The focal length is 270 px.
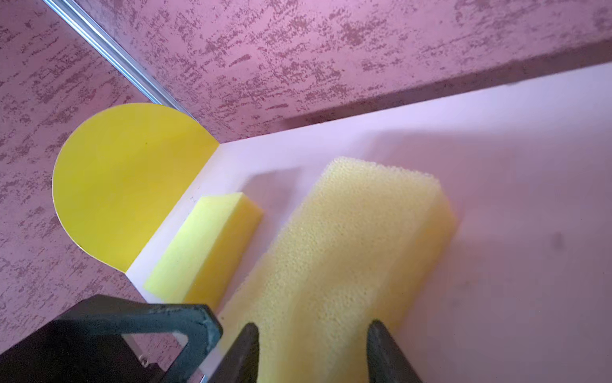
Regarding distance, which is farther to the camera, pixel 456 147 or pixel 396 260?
pixel 456 147

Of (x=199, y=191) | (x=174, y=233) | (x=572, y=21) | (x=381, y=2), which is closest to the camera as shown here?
(x=572, y=21)

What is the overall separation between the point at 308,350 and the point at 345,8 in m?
0.270

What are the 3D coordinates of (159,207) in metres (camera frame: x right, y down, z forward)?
(-0.192, 0.019, 0.355)

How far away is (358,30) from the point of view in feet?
0.872

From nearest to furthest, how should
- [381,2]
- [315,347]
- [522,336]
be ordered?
1. [522,336]
2. [315,347]
3. [381,2]

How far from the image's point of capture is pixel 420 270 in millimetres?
113

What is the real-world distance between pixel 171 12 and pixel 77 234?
31.3 cm

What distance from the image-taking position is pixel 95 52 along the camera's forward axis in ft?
1.915

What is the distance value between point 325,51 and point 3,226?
66.3 centimetres

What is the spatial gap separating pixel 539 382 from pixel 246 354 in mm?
87

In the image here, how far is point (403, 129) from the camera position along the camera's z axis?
0.180 metres

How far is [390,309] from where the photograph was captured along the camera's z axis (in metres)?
0.108

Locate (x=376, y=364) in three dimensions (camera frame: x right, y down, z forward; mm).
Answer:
(21, 48, 81)

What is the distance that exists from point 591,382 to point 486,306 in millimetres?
29

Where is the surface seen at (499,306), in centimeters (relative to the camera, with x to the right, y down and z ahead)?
(6.9, 3.8, 9.5)

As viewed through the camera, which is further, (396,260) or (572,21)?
(572,21)

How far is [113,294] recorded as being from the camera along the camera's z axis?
0.634m

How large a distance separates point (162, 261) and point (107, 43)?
0.586 metres

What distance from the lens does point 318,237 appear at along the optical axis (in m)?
0.139

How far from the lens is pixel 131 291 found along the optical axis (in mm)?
659

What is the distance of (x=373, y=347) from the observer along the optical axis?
85mm
